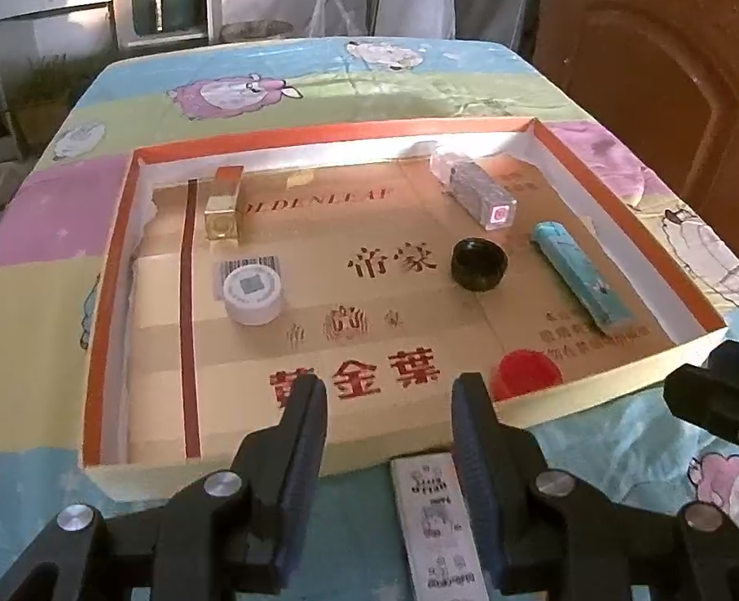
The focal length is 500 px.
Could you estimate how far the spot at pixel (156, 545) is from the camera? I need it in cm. 6.6 centimetres.
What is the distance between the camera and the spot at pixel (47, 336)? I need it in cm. 22.7 centimetres.
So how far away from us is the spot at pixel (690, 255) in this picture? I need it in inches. 12.0 inches.
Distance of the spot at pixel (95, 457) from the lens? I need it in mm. 161 millimetres.
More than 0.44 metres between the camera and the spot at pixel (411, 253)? No.
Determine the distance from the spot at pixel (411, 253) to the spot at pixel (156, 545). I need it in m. 0.230 metres.
